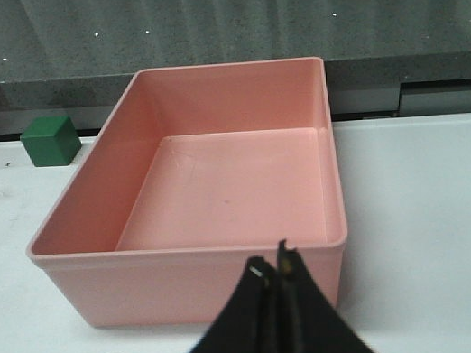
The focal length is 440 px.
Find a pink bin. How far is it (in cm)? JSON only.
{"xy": [210, 166], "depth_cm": 56.1}
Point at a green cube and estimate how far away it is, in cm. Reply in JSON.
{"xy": [51, 143], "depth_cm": 57.9}
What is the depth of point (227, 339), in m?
0.076
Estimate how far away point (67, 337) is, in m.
0.391
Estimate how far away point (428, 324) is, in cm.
36.7
